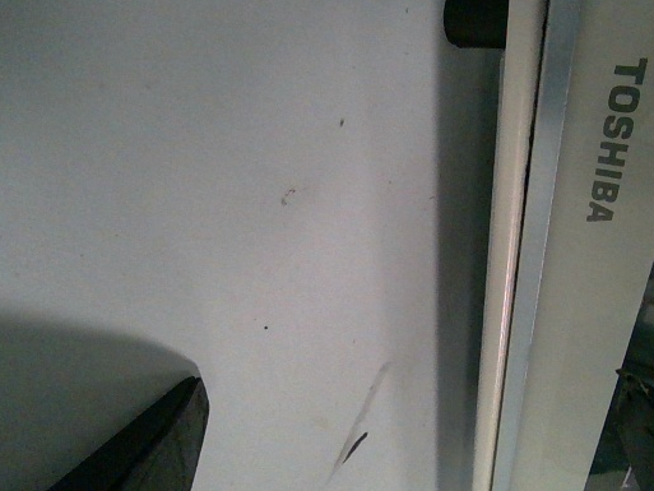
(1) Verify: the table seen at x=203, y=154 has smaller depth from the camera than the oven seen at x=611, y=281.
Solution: yep
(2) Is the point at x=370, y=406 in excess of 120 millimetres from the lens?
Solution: yep
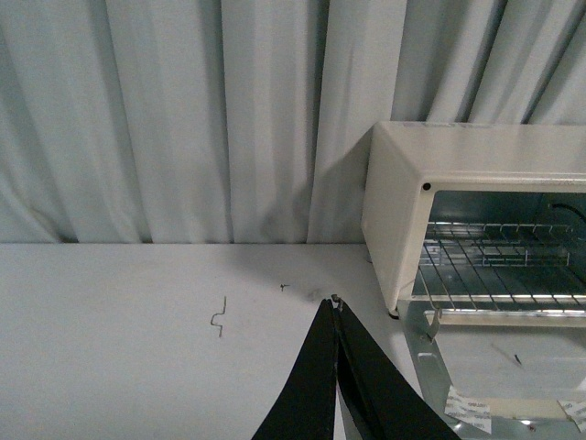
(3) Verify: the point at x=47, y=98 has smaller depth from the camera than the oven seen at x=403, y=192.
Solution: nope
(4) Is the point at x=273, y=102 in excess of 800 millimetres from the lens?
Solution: nope
